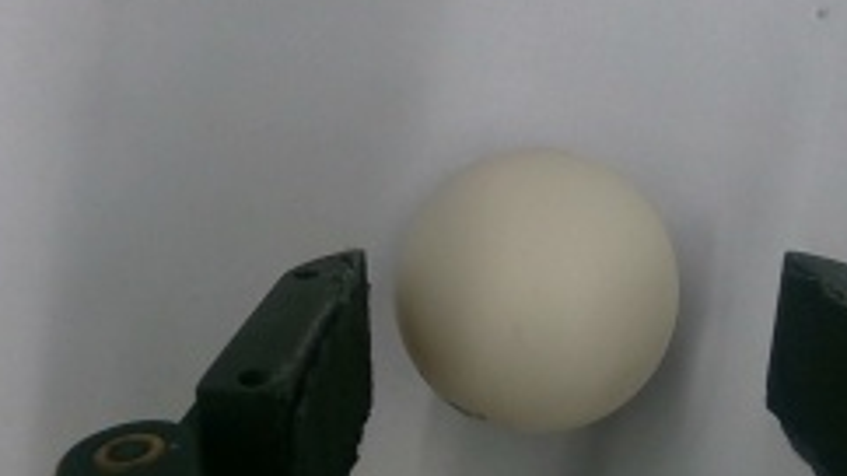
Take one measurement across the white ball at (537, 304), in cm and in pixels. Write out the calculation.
Actual span ≈ 3.8 cm
Endpoints: (537, 152), (537, 428)
Apparent span = 428 - 152 = 276 px
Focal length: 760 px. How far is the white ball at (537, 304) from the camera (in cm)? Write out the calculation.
Depth = focal length · actual span / apparent span = 760 · 3.8 / 276 = 10.5 cm
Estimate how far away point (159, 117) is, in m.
0.141
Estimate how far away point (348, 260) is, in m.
0.098
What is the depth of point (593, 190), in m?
0.101
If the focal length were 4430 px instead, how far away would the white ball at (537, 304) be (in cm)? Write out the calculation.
Depth = focal length · actual span / apparent span = 4430 · 3.8 / 276 = 61.0 cm
